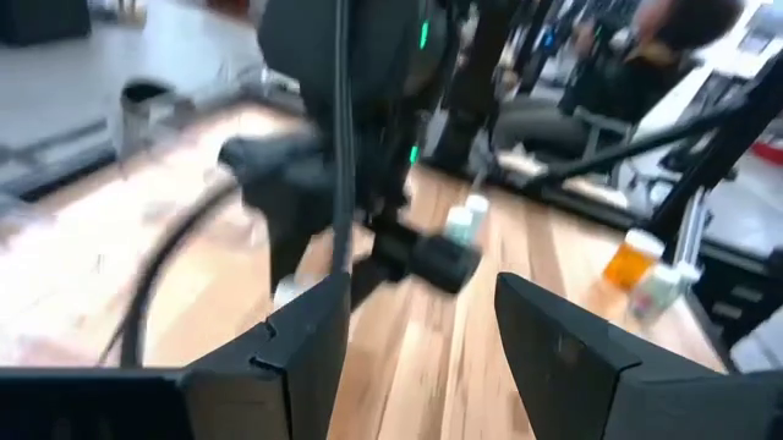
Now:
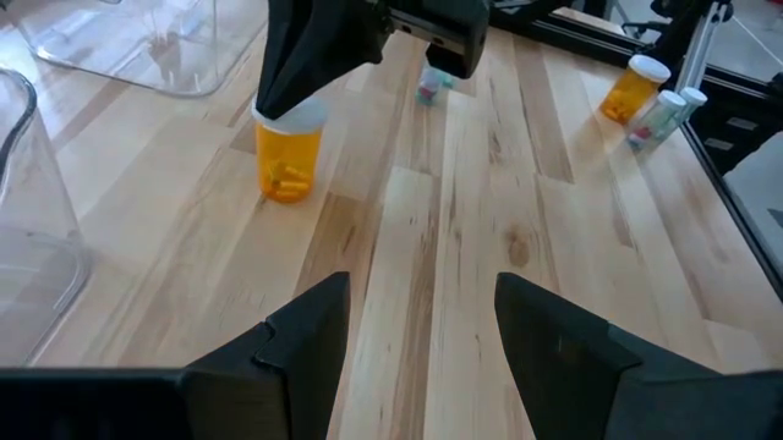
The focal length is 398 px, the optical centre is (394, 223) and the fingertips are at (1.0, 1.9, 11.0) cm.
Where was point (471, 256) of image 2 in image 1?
[476, 416]
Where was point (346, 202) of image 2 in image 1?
[364, 355]
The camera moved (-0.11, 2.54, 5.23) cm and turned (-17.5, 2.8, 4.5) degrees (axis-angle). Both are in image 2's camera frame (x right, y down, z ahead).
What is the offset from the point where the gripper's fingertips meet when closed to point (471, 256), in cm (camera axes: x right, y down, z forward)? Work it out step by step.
Same point in image 1: (476, 416)
Lens distortion: small, but the point shifts too little to triangulate reliably
Depth by eye ≈ 30.4 cm
Right of the camera = (x - centre x) · depth / focal length = (471 - 394) · 30.4 / 398 = 5.9 cm
Down from the camera = (y - centre y) · depth / focal length = (256 - 223) · 30.4 / 398 = 2.5 cm
From the fingertips = (right, down, depth) - fingertips = (5.9, 2.5, 30.4) - (1.0, 1.9, 11.0) = (4.9, 0.6, 19.4) cm
Would closing now pinch that exact spot? no
